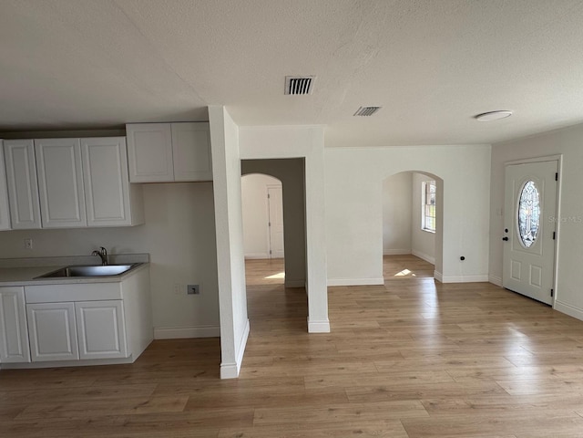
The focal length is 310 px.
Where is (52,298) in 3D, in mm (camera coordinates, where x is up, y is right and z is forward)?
(-762, -2286, 2979)

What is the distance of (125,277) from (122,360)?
0.87m

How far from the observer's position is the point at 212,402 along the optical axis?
2.51 meters

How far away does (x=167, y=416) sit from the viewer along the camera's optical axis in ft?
7.75

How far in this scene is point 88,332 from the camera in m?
3.04

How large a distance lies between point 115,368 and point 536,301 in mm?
5521

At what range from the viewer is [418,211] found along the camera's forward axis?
8156 millimetres

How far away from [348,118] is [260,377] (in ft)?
8.65

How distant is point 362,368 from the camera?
294 cm

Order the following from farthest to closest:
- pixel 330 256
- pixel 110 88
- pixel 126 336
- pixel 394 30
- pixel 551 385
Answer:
1. pixel 330 256
2. pixel 126 336
3. pixel 551 385
4. pixel 110 88
5. pixel 394 30

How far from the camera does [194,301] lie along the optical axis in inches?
145

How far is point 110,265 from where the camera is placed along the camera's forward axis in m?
3.46

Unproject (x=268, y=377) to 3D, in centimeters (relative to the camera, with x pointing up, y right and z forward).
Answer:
(-144, -21, 283)

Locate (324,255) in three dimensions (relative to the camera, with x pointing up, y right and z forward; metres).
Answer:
(-0.42, 0.39, 3.67)

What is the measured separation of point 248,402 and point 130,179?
2.38m

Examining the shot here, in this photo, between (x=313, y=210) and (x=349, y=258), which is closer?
(x=313, y=210)

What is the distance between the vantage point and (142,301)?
3.43 m

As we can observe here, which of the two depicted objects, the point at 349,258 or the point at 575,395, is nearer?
the point at 575,395

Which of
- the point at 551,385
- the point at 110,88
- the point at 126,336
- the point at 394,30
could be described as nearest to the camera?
the point at 394,30

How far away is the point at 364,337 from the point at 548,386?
1637mm

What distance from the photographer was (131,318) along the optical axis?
3.17m

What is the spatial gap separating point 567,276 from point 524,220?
1.00 meters

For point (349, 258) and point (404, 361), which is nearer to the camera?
point (404, 361)
